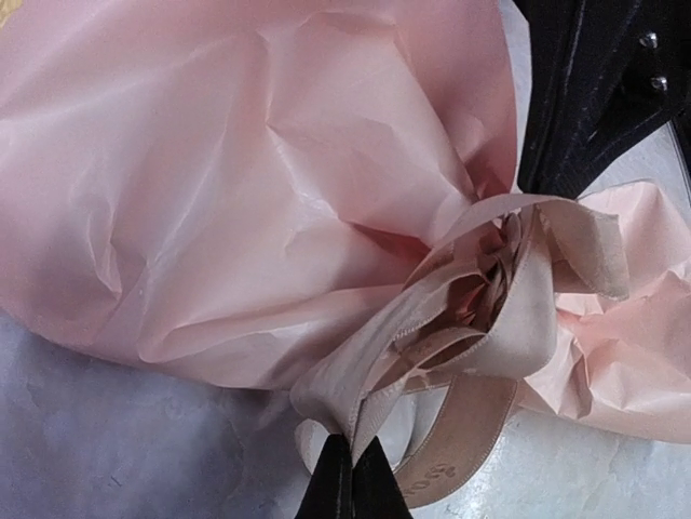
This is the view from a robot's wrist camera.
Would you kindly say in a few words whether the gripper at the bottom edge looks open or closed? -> Closed, or nearly so
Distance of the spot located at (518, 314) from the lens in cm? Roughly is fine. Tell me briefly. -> It's roughly 9 centimeters from the lens.
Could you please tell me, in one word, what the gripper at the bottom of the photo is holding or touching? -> Ribbon
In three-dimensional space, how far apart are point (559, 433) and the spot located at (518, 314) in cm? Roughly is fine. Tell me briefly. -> That's roughly 10 centimeters.
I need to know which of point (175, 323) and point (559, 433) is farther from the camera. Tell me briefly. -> It would be point (559, 433).
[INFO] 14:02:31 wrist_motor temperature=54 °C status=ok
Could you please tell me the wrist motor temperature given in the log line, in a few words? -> 54 °C
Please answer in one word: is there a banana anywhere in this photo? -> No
